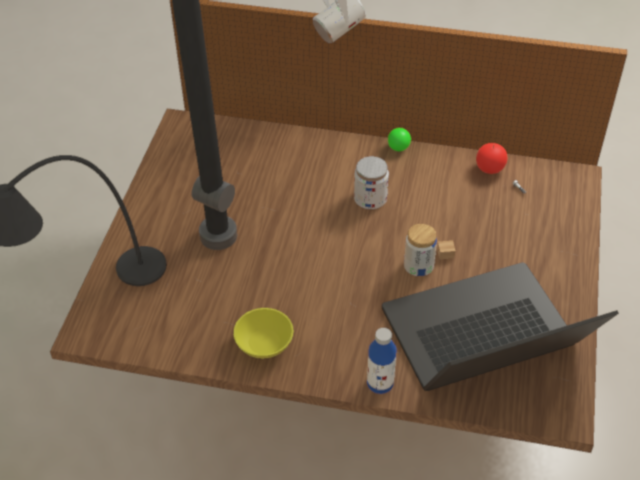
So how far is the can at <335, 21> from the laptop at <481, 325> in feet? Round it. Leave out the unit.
3
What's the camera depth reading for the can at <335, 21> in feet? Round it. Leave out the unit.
8
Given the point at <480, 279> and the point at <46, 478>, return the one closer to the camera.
point at <480, 279>
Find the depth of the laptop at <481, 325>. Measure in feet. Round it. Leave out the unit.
7
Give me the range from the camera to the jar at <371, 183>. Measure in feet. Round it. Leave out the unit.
7
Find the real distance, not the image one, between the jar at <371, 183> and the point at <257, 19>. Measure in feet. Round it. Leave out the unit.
2
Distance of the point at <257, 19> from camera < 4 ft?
no
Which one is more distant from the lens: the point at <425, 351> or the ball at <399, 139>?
ball at <399, 139>
